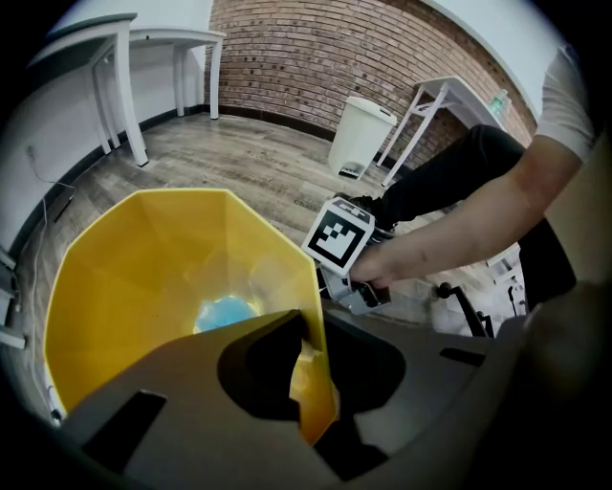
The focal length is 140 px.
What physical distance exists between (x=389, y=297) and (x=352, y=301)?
58mm

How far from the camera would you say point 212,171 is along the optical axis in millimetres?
532

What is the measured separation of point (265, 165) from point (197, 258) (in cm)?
65.1

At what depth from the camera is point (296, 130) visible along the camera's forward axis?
42.69 inches

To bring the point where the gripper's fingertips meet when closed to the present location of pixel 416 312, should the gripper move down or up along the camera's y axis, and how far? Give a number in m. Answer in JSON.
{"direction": "down", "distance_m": 0.202}

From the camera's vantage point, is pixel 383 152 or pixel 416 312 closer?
pixel 416 312

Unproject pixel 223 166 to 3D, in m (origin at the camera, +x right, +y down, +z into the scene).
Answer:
(-0.385, -0.350, 0.570)

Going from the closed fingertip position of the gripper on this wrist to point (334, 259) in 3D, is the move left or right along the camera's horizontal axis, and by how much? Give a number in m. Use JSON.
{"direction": "right", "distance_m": 0.025}

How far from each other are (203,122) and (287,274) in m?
1.530

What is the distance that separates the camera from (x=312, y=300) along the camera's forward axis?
93 millimetres

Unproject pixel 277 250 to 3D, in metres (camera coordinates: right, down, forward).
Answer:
(-0.022, 0.007, 0.110)

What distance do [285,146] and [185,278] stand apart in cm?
94.6

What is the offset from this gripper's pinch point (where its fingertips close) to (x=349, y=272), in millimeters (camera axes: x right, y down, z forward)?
(50, -12, 76)

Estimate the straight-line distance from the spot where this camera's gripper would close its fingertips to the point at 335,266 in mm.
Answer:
65

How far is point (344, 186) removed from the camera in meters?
0.721

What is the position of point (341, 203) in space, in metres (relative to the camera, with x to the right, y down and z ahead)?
(0.048, -0.051, 0.187)

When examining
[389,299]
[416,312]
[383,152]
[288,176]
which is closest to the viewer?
[389,299]

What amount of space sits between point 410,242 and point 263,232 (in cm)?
17.4

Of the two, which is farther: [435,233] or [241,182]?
[241,182]

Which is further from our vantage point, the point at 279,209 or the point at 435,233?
the point at 279,209

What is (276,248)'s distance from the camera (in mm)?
110

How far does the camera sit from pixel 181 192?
0.334 ft

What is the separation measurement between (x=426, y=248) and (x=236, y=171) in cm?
69.9

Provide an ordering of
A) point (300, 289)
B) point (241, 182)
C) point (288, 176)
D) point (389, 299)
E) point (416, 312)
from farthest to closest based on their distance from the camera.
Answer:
point (288, 176)
point (241, 182)
point (416, 312)
point (389, 299)
point (300, 289)

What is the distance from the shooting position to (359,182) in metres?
0.799

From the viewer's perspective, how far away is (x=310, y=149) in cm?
89.1

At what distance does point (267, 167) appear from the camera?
0.640 m
